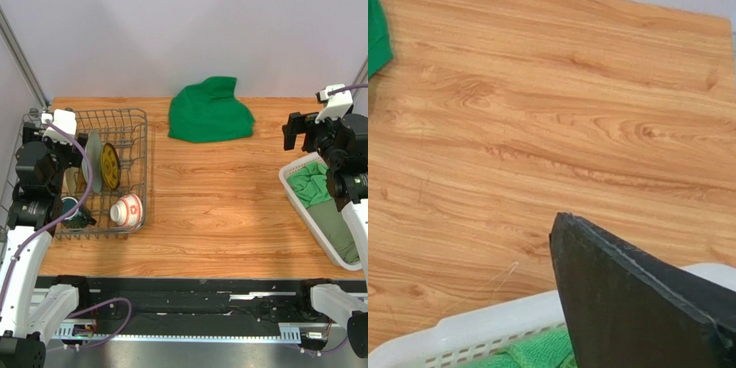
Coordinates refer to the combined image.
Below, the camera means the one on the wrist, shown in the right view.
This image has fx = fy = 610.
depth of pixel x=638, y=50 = 24.3 inches
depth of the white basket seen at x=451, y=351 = 13.9 inches
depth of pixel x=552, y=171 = 21.1 inches
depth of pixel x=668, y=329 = 3.9 inches
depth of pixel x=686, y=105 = 23.8 inches
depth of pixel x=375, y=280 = 17.7 inches
